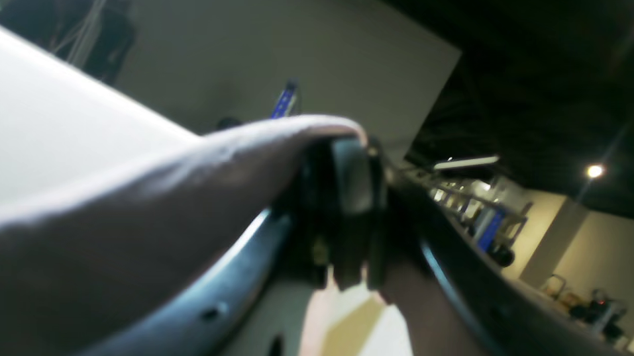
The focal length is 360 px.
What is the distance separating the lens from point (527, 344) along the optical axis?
0.049 m

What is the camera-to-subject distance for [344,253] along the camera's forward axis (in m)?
0.096

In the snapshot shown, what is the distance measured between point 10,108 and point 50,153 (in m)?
0.088

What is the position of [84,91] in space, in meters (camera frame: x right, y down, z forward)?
(-0.373, -0.139, 0.636)

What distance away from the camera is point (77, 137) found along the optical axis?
0.636 metres

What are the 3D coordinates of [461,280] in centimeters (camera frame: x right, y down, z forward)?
(2.6, 1.8, 6.2)

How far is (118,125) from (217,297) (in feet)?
2.170

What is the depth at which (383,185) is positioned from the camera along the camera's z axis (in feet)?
0.310

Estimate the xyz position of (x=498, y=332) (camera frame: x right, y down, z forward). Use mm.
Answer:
(27, 23, 51)

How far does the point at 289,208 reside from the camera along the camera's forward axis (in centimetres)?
8.9

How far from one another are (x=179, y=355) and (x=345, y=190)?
5.3 centimetres

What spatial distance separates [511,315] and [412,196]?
3.9 centimetres

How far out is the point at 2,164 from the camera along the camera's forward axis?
632 millimetres

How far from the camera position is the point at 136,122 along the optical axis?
64.2 centimetres

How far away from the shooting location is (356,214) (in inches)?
3.63

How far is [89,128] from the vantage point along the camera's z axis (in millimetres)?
637

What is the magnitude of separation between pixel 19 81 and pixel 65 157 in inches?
5.28
